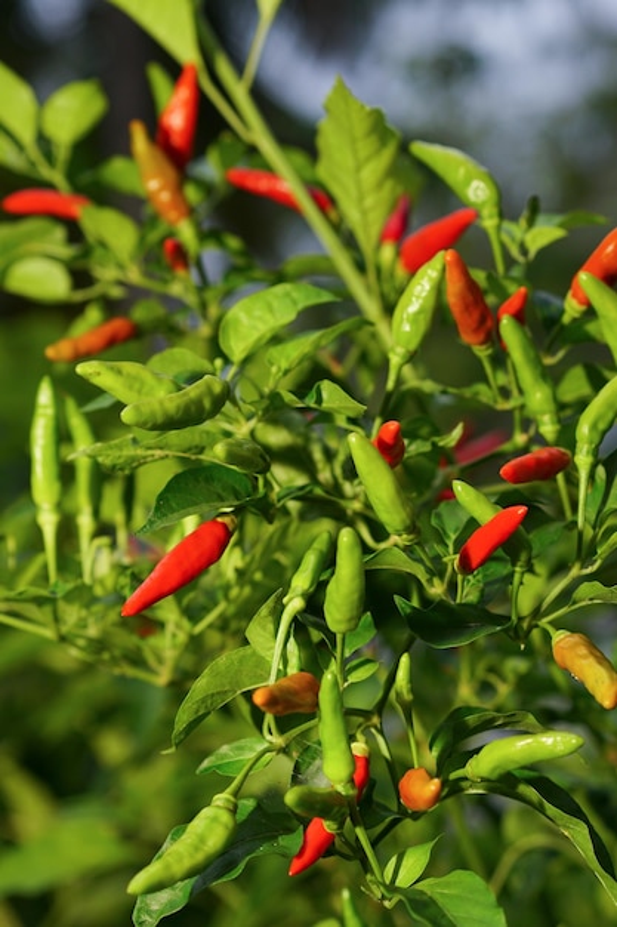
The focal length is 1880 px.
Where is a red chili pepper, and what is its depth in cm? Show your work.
Position in the image: (320, 827)
Opposite edges: (295, 874), (367, 748)
Span in pixels = sqrt((367 - 295)^2 + (874 - 748)^2) = 145 px
True span ≈ 3.4 cm
Depth = focal length * true span / span in pixels = 1880 * 3.4 / 145 = 44.1 cm
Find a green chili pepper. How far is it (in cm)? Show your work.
Position in the image: (46, 470)
Opposite edges: (43, 376), (51, 582)
Span in pixels = sqrt((51 - 43)^2 + (582 - 376)^2) = 206 px
True span ≈ 5.8 cm
Depth = focal length * true span / span in pixels = 1880 * 5.8 / 206 = 52.9 cm
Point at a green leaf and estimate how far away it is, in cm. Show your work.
Position in the image: (358, 163)
Opposite edges: (339, 77), (373, 252)
Span in pixels = sqrt((373 - 339)^2 + (252 - 77)^2) = 178 px
True span ≈ 5.5 cm
Depth = focal length * true span / span in pixels = 1880 * 5.5 / 178 = 58.1 cm
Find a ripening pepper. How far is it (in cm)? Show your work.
Position in the image: (182, 564)
Opposite edges: (123, 615), (234, 519)
Span in pixels = sqrt((234 - 123)^2 + (615 - 519)^2) = 147 px
True span ≈ 3.6 cm
Depth = focal length * true span / span in pixels = 1880 * 3.6 / 147 = 46.0 cm
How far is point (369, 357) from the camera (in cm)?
62.2
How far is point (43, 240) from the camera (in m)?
0.65
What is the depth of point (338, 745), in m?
0.41
